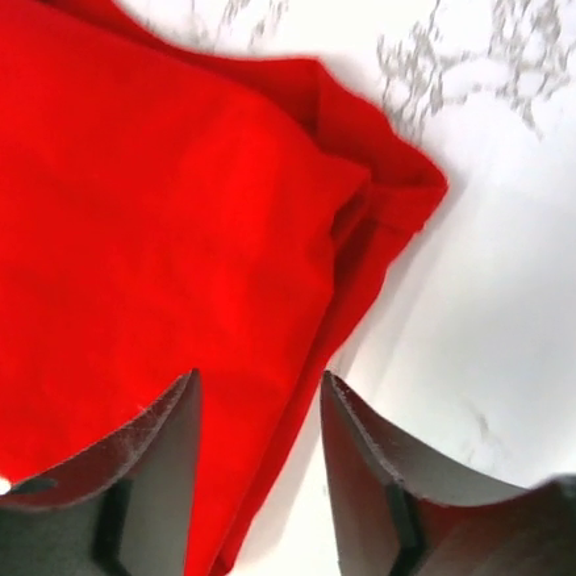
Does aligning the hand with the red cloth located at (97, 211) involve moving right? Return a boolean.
False
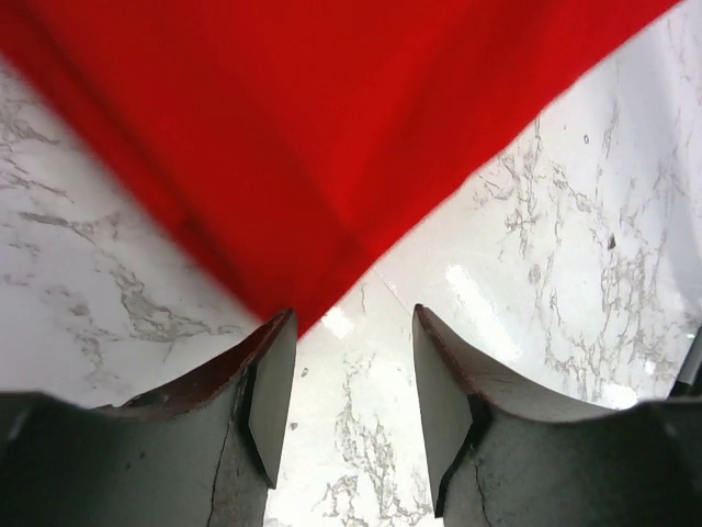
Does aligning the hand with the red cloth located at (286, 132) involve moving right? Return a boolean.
False
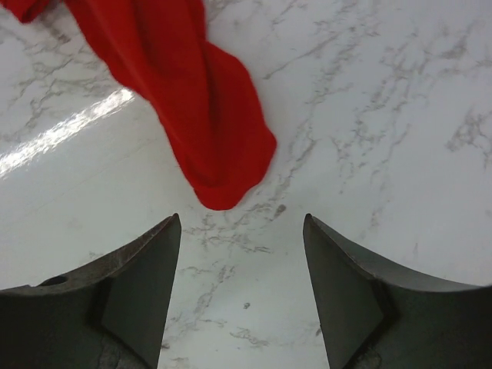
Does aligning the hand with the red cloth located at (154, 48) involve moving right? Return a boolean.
False
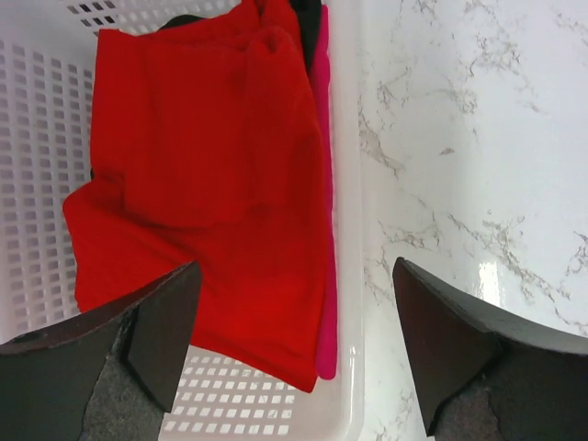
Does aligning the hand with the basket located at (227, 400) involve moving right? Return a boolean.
False
